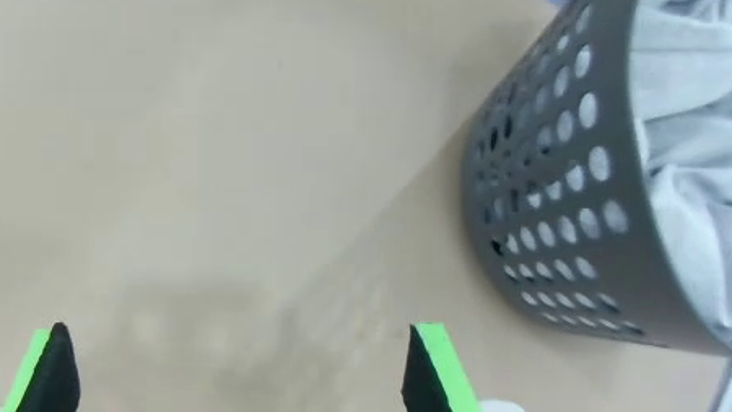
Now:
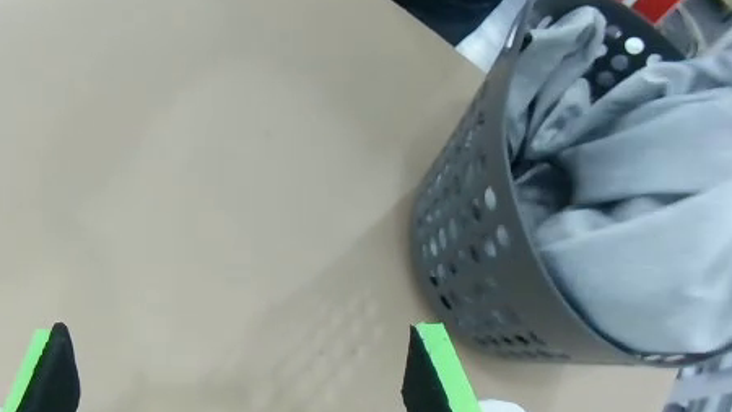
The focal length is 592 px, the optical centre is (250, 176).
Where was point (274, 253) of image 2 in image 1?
[299, 214]
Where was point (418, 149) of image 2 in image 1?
[463, 78]
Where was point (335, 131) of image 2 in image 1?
[365, 58]
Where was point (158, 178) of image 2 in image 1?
[150, 127]
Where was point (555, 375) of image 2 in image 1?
[620, 341]
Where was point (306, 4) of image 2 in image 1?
out of view
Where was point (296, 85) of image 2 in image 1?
[314, 3]
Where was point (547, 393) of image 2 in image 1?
[612, 362]
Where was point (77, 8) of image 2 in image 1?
out of view
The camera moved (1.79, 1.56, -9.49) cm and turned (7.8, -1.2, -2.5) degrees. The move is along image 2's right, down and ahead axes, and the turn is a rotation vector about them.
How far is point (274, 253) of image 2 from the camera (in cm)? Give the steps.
Match in image 1: (299, 214)
Lens distortion: small
Corrected for the turn = (299, 214) rotated by (-7.8, 1.2, 2.5) degrees = (309, 299)
Shift in y = 299 - 253 = 46 px
Pixels from centre = 299 - 176 = 123 px
Depth = (focal length · move down - pixels from centre · move ahead) / shift = (592 · 1.56 - 123 · (-9.49)) / 46 = (923.52 - (-1167.27)) / 46 = 2090.79 / 46 = 45.5 cm
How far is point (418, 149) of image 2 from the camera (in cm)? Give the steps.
Match in image 1: (463, 78)
Lens distortion: too large to triangulate
Depth by eye ≈ 50.4 cm
